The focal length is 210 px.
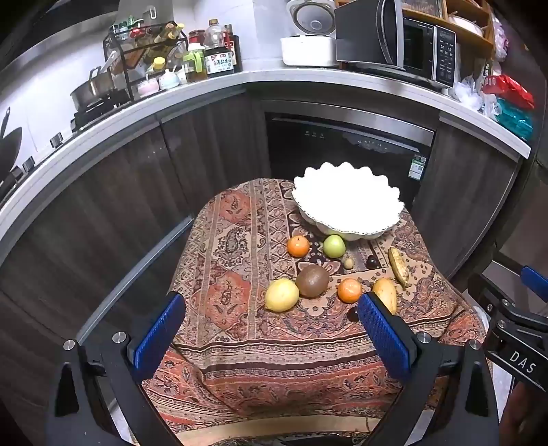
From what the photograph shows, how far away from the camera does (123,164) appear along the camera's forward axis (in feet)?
1.28

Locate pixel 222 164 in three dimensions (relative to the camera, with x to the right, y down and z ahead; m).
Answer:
(-0.172, -0.242, 0.698)

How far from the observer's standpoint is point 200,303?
0.38 m

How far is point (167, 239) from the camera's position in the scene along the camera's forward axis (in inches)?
23.77

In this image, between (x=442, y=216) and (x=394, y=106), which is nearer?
(x=394, y=106)

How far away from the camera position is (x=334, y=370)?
0.903 ft

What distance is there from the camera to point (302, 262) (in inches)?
17.28

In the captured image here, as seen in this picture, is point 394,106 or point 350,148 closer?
point 394,106

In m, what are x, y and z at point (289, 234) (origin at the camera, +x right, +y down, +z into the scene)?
(0.043, 0.004, 0.499)

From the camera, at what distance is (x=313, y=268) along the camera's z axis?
1.226ft

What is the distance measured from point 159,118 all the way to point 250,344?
550 mm

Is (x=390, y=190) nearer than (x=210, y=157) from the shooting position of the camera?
Yes

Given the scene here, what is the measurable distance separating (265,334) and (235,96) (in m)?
0.71

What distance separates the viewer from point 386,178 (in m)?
0.52

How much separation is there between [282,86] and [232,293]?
25.83 inches

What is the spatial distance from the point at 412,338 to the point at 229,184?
775mm

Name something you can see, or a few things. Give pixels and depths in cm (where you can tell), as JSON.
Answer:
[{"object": "patterned cloth", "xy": [233, 274], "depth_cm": 42.5}, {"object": "white scalloped bowl", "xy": [346, 209], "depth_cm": 53.3}, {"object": "spice rack", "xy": [144, 51]}, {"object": "curved kitchen counter", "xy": [205, 92], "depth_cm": 48.0}]

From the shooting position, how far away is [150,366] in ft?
0.21
